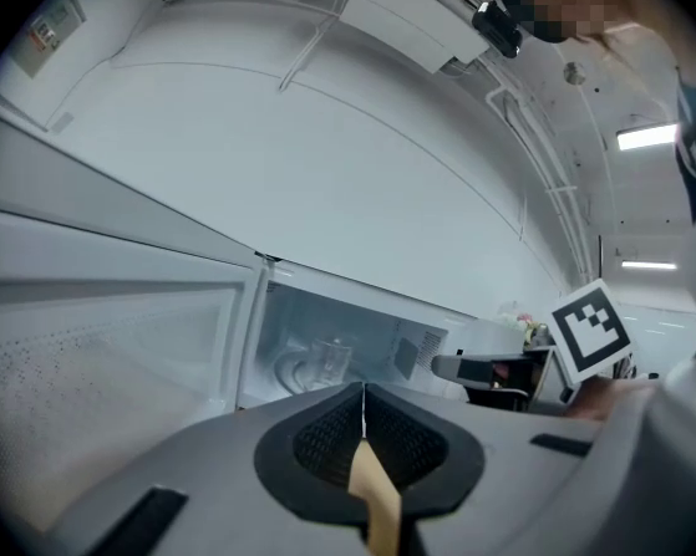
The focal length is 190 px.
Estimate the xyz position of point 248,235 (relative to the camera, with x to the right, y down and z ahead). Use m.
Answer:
(-0.477, -0.206, 0.849)

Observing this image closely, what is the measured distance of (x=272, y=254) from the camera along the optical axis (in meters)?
0.252

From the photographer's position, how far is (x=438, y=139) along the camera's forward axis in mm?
1281

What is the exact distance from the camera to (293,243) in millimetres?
922

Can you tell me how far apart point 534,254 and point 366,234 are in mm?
2540

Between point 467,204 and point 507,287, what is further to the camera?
point 507,287

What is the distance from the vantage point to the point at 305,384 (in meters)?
0.316

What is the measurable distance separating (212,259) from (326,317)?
41.5 centimetres

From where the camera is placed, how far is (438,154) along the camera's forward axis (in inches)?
50.06

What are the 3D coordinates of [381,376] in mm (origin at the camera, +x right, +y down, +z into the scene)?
(83, 250, 435)

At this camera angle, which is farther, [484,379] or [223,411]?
[223,411]

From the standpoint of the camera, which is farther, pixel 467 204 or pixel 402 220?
pixel 467 204

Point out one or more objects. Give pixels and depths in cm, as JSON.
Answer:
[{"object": "cup", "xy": [328, 362], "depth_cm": 28.1}]

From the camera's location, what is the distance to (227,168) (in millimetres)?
799

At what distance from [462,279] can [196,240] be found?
1599 mm

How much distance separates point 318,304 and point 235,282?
34.7 centimetres

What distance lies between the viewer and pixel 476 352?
9.34 inches

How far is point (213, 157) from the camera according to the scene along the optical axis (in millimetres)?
769
